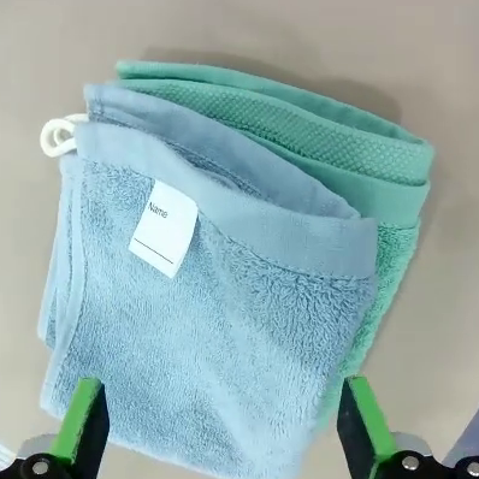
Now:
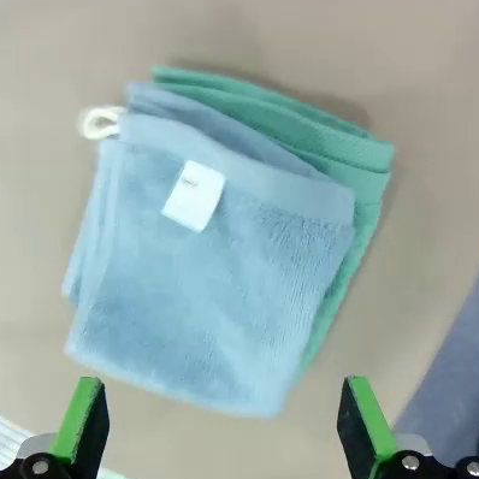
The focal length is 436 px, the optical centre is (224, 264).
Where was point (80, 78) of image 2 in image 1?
[39, 83]
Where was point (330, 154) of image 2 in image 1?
[345, 162]
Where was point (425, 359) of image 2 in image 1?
[472, 402]
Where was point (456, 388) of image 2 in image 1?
out of view
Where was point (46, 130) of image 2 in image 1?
[11, 146]
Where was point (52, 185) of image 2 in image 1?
[25, 209]
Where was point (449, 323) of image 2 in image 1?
out of view
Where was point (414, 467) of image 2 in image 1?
on the gripper
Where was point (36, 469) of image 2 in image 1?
on the gripper
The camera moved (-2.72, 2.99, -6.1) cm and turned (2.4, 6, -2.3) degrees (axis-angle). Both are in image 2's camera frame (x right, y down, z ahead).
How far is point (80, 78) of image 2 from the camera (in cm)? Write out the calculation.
Match in image 1: (39, 83)
Lens distortion: too large to triangulate
Estimated depth ≈ 28.8 cm
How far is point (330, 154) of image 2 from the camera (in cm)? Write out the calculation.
Match in image 1: (345, 162)
Lens distortion: too large to triangulate
Estimated depth ≈ 24.2 cm
